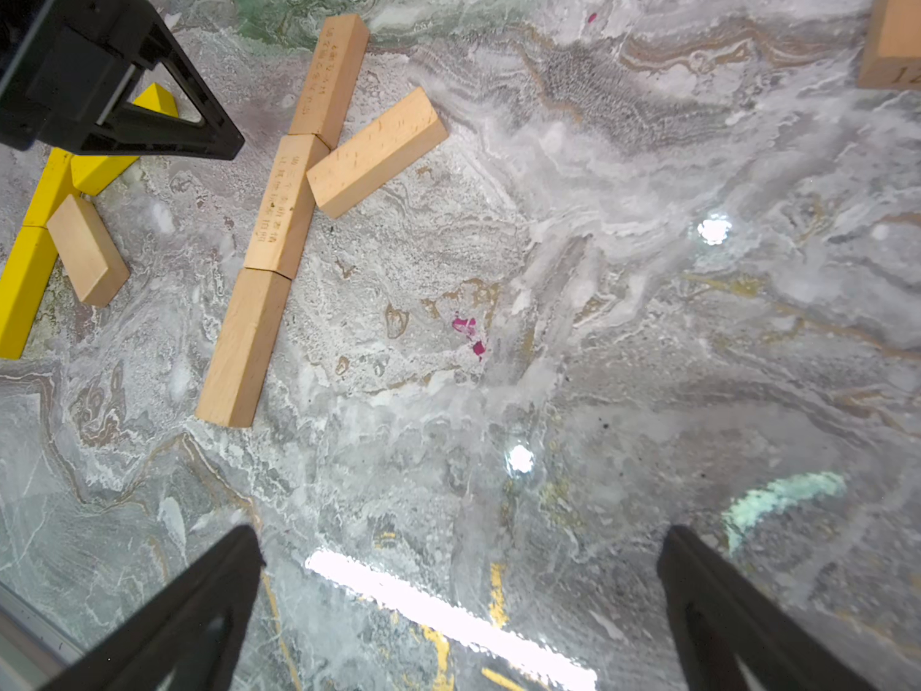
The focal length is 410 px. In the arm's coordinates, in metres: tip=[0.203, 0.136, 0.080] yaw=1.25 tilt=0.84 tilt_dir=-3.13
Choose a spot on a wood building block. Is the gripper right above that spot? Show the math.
Wood building block: at (329, 88)
Where the gripper would land: (519, 515)
Error right in the image ≈ -0.096 m
Error up in the image ≈ 0.204 m
Image right, in the arm's axes = (cos(yaw), sin(yaw)) = (cos(1.25), sin(1.25)) = (0.315, 0.949)
Image up, in the arm's axes = (-sin(yaw), cos(yaw)) = (-0.949, 0.315)
Move = error right * image right + error up * image up = -0.096 * (0.315, 0.949) + 0.204 * (-0.949, 0.315) = (-0.224, -0.027) m
Target = tip + move = (0.203, 0.136) + (-0.224, -0.027) = (-0.021, 0.109) m
Length of the move = sqrt((-0.224)^2 + (-0.027)^2) = 0.226 m
Lined up (within 0.02 m)? 0.226 >= 0.02, so no
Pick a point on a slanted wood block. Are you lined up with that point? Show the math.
Slanted wood block: at (88, 252)
Where the gripper would land: (519, 515)
Error right in the image ≈ -0.282 m
Error up in the image ≈ 0.139 m
Image right, in the arm's axes = (cos(yaw), sin(yaw)) = (cos(1.25), sin(1.25)) = (0.315, 0.949)
Image up, in the arm's axes = (-sin(yaw), cos(yaw)) = (-0.949, 0.315)
Move = error right * image right + error up * image up = -0.282 * (0.315, 0.949) + 0.139 * (-0.949, 0.315) = (-0.221, -0.224) m
Target = tip + move = (0.203, 0.136) + (-0.221, -0.224) = (-0.018, -0.088) m
Length of the move = sqrt((-0.221)^2 + (-0.224)^2) = 0.315 m
Lined up (within 0.02 m)? 0.315 >= 0.02, so no
